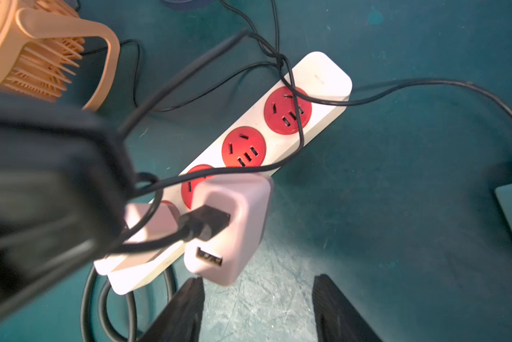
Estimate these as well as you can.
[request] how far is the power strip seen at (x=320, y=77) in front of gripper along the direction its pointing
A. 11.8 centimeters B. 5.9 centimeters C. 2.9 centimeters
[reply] A
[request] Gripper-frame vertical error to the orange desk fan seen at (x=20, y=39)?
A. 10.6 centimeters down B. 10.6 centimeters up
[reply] B
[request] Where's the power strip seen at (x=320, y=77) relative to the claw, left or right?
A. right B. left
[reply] A
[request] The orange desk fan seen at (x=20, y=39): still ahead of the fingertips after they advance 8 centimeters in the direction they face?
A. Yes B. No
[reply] A
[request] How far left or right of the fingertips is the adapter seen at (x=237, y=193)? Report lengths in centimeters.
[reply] 1.3 centimeters left
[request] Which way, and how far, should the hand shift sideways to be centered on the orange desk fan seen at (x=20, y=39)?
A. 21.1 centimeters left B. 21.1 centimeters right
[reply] A
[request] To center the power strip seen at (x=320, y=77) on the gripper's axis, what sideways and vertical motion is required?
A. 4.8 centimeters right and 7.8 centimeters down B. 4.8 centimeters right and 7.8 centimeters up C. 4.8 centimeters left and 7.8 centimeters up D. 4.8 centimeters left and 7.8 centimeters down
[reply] B
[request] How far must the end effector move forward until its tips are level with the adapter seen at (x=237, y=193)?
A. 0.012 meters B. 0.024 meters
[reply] B
